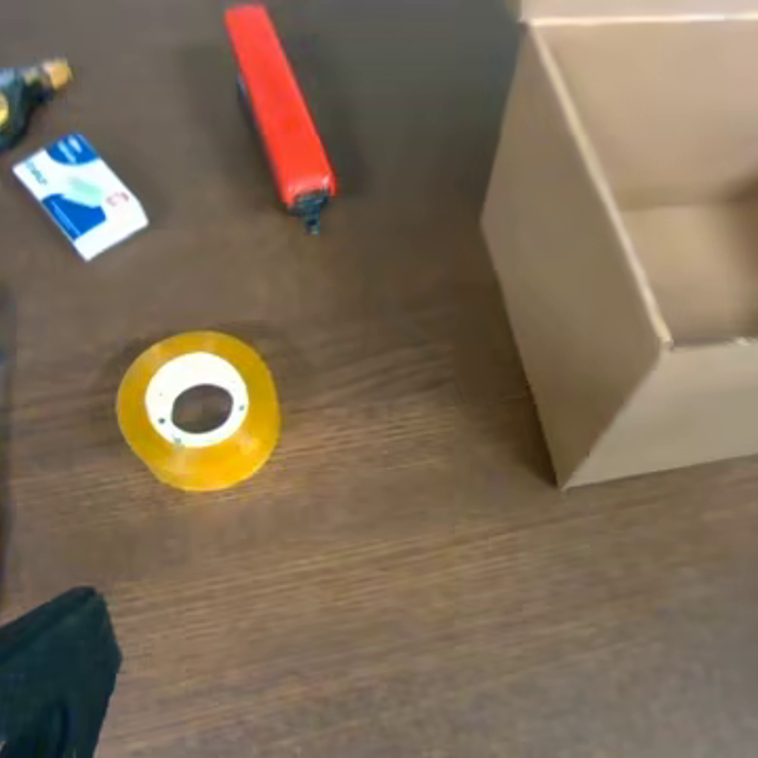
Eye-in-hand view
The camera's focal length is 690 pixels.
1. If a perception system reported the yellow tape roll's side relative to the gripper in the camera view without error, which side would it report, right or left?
left
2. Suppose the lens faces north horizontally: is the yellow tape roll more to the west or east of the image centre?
west
